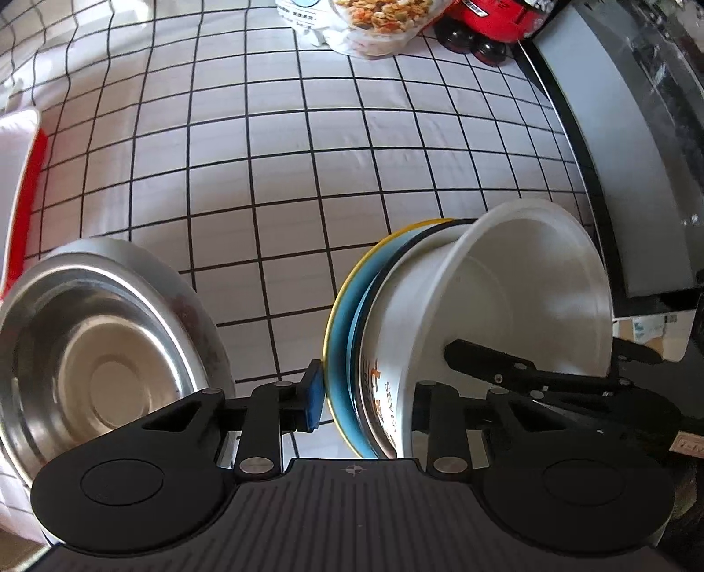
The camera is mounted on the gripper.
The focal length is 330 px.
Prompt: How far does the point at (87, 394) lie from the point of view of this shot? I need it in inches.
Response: 6.6 inches from the camera.

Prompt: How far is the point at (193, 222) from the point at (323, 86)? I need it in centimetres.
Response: ~15.6 centimetres

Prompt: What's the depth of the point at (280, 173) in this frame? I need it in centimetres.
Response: Around 22.3 centimetres.

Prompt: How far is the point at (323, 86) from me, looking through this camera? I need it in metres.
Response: That's 0.239 metres.

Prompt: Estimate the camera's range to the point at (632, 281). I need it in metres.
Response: Looks like 0.240 metres.

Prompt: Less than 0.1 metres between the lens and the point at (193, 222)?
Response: Nope.

